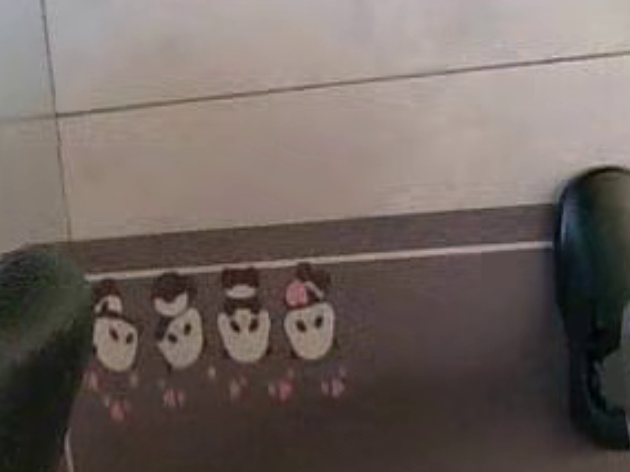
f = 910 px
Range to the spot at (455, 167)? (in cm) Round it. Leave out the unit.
61
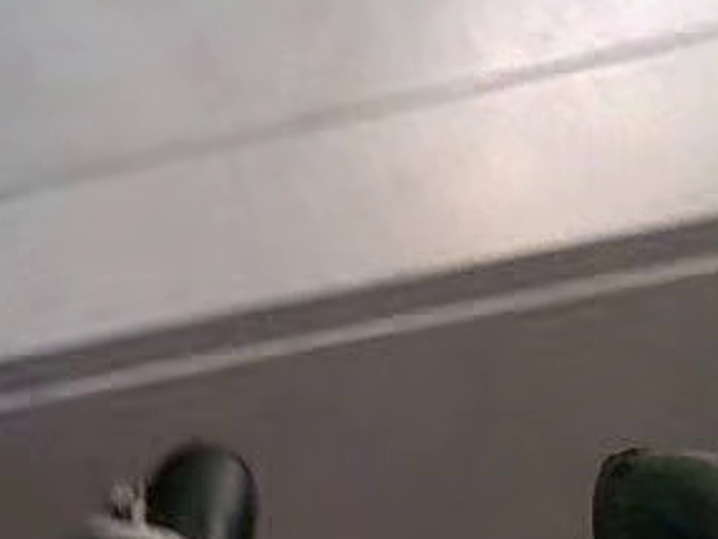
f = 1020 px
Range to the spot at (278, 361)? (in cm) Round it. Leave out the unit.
64
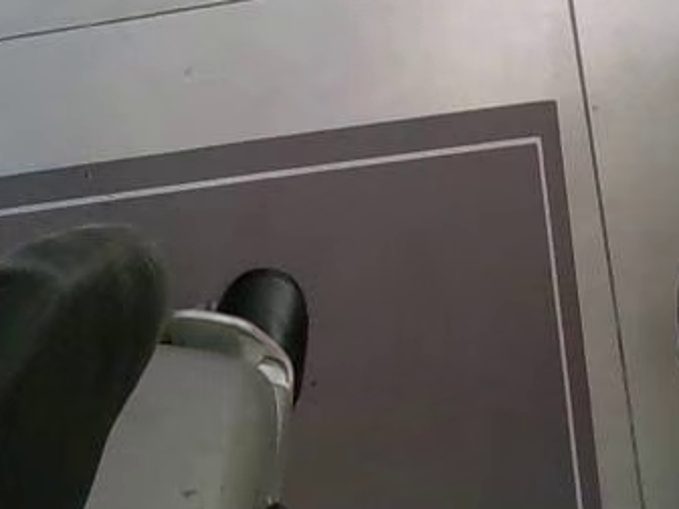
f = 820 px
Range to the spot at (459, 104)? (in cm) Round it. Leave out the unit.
63
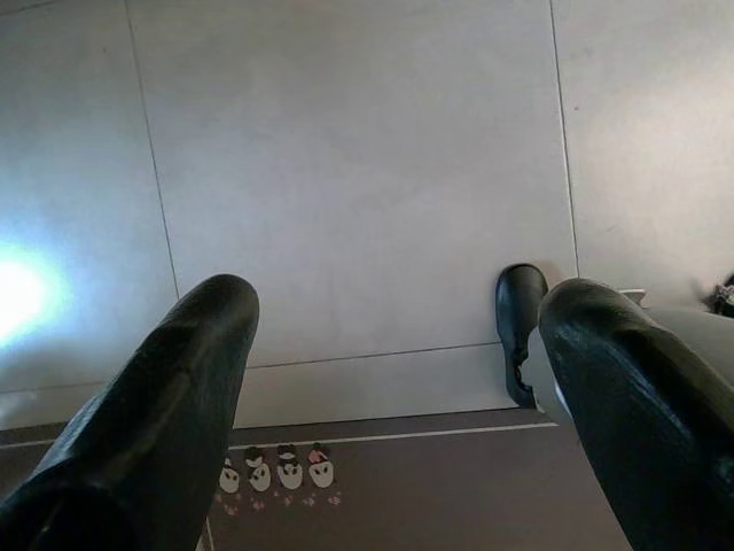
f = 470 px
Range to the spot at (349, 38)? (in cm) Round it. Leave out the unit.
59
